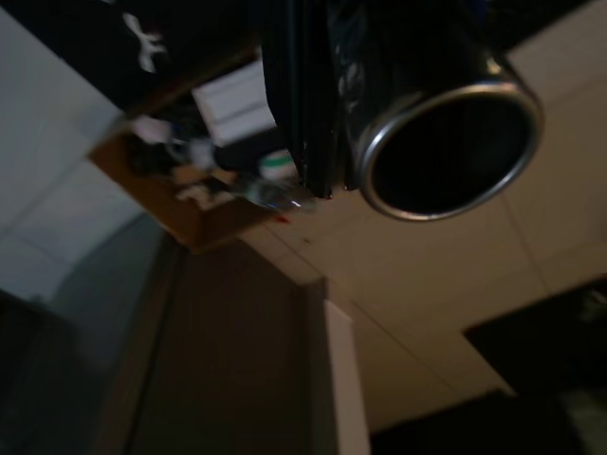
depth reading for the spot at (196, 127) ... 68.1cm
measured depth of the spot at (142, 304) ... 66.1cm
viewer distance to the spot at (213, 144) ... 67.2cm
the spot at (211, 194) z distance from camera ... 84.7cm
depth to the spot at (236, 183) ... 74.5cm
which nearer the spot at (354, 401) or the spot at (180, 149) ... the spot at (180, 149)
